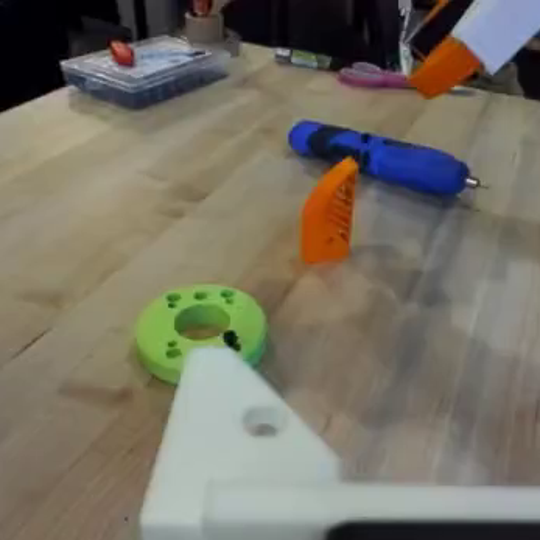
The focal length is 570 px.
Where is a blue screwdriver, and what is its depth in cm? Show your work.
Position in the image: (420, 168)
Edge pixels: (288, 135), (478, 183)
Apparent size = sqrt((478 - 288)^2 + (183 - 135)^2) = 196 px
Real size ≈ 21.9 cm
Depth = focal length * real size / apparent size = 570 * 21.9 / 196 = 63.7 cm
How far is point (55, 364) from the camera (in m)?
0.376
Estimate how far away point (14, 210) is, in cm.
51.8
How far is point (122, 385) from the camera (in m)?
0.367
